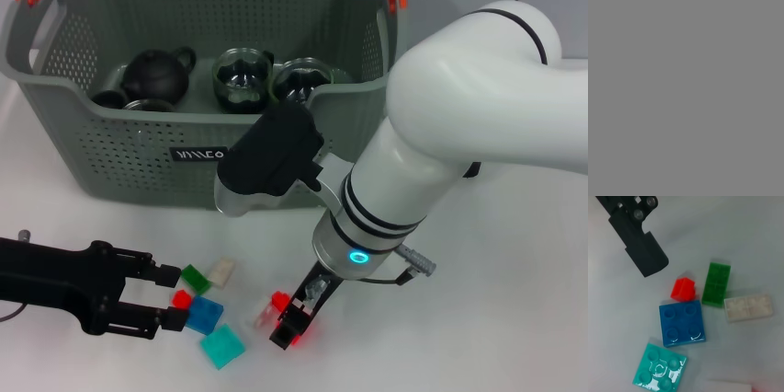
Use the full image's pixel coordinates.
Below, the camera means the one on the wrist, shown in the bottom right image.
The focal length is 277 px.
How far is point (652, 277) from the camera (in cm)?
22.4
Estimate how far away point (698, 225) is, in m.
0.232
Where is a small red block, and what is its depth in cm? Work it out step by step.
Location: (683, 289)
Edges: (682, 277), (682, 301)
Apparent span = 301 − 277 = 24 px
True span ≈ 1.8 cm
Distance = focal length × true span / apparent span = 277 × 1.8 / 24 = 20.8 cm
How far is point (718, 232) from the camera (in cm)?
22.8
